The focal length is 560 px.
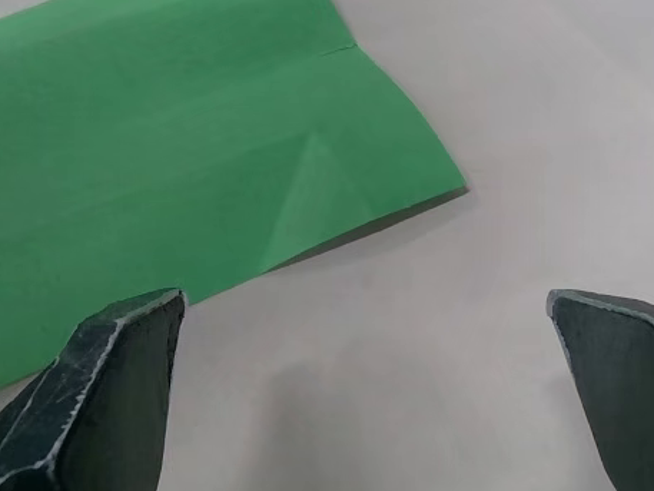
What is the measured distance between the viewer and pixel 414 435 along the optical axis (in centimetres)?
12.7

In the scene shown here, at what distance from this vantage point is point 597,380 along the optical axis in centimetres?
8.8

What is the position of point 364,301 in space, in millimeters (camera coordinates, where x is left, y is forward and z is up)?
(-10, 146, -14)

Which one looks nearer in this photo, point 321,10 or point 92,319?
point 92,319

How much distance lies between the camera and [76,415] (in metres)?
0.061

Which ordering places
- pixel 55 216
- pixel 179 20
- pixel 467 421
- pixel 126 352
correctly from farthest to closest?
pixel 179 20 > pixel 55 216 > pixel 467 421 > pixel 126 352

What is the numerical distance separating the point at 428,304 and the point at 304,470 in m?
0.051

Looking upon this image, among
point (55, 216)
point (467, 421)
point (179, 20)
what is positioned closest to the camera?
point (467, 421)

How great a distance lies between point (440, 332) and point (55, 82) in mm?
152

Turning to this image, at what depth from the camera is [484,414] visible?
0.128m

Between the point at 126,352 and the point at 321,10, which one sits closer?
the point at 126,352

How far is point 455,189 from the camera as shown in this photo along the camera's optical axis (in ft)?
0.534

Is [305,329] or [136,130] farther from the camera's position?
[136,130]

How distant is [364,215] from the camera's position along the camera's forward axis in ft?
0.523

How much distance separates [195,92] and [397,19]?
7.7 cm

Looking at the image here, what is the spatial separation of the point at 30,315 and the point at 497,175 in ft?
0.443

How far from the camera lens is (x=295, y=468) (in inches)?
5.00

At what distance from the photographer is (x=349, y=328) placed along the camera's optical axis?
0.468ft

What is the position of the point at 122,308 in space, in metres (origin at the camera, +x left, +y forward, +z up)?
(0.032, 0.088, -0.010)

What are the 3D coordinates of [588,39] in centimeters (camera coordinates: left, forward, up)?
(-9.4, 19.7, 7.4)

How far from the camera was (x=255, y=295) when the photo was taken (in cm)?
14.9

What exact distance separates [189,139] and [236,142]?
0.015 meters

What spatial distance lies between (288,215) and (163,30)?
0.092 metres
